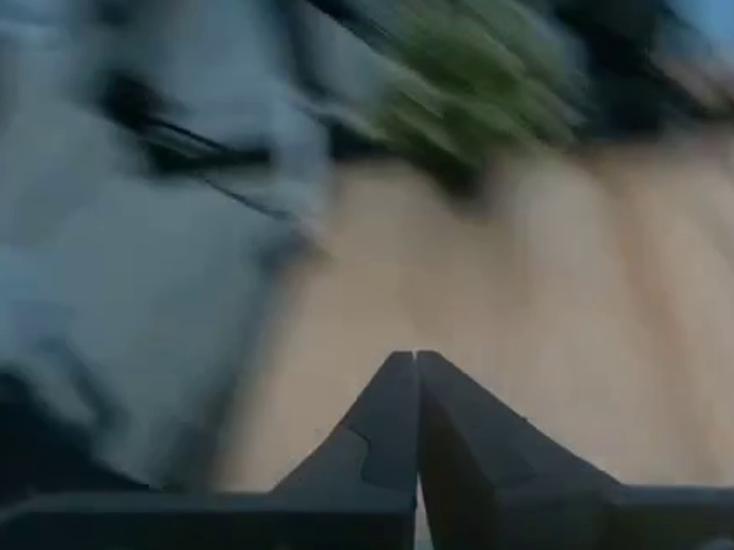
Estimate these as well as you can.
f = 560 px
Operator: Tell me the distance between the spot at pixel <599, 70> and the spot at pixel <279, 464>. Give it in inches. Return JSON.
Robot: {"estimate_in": 20.1}
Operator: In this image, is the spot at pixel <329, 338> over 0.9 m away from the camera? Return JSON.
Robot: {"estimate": false}
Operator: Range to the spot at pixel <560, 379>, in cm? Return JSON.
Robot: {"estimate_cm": 40.1}
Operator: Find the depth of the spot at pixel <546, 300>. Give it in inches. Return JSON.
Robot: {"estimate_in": 17.9}
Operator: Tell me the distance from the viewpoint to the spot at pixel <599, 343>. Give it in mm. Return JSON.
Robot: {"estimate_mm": 415}
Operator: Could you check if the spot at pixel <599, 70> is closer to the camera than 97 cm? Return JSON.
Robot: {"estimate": true}
